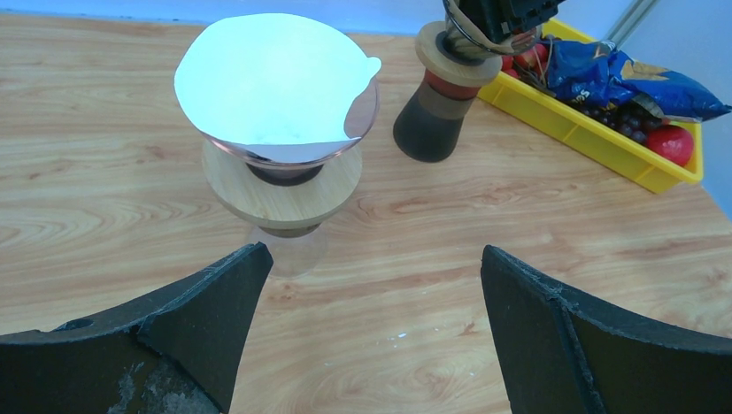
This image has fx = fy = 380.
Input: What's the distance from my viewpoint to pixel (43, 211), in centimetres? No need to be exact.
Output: The camera is 38 centimetres from pixel (43, 211).
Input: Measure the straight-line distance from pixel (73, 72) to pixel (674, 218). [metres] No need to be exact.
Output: The distance is about 0.85 metres.
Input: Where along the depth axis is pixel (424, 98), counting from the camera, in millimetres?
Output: Pixel (424, 98) sits about 453 millimetres away.
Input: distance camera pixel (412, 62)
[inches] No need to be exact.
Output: The depth is 25 inches.
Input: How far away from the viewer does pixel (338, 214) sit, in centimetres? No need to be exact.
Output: Around 44 centimetres.
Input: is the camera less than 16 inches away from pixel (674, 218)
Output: No.
